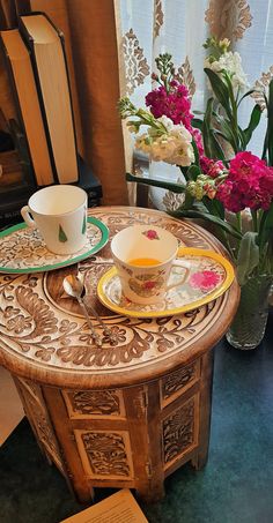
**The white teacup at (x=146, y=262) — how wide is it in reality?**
10.2 cm

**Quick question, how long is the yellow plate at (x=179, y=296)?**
19.3 cm

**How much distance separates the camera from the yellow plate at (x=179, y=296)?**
105.0 cm

